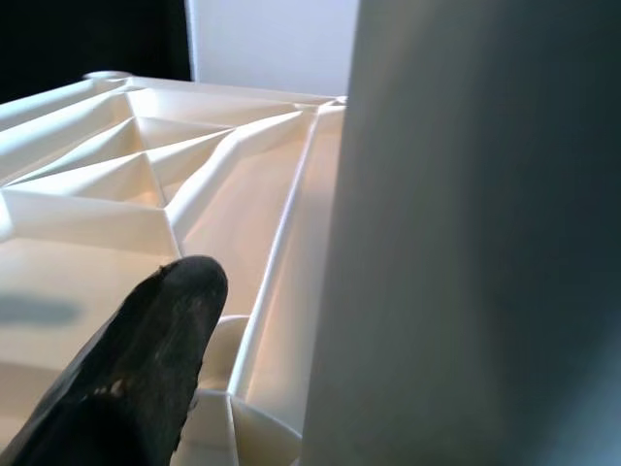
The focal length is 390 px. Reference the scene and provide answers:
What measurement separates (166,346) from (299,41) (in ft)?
1.520

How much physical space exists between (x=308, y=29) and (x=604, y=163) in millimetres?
422

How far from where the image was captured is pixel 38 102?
1.069ft

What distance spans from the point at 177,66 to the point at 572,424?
0.545m

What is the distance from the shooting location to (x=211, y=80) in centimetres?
50.6

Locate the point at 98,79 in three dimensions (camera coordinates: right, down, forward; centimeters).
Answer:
(-22.2, -15.6, 41.0)

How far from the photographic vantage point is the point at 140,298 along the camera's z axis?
0.071 m

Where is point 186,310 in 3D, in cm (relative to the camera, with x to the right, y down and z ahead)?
(-2.4, 1.6, 7.6)

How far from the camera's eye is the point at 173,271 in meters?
0.081

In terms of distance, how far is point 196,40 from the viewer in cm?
49.0

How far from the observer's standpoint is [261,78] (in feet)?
1.608

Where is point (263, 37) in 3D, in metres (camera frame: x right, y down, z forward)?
(-0.056, -0.230, 0.471)

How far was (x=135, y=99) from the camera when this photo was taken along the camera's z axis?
38.9 centimetres

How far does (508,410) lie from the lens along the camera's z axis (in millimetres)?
87

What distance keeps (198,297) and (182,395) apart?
0.062 ft

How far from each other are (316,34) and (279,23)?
4.6 cm

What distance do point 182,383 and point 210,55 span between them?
0.500 meters

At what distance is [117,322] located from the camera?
6.7cm
